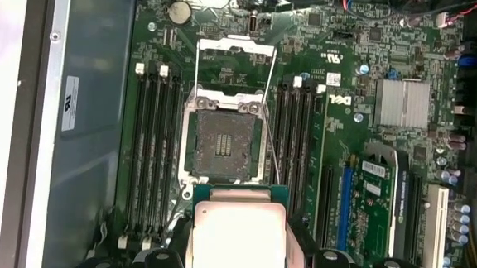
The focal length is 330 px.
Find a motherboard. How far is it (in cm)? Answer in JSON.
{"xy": [330, 58], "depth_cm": 30.1}
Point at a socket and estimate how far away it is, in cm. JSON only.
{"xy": [224, 145], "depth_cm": 29.3}
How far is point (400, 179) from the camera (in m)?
0.230
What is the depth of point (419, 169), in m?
0.302
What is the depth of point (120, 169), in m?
0.292
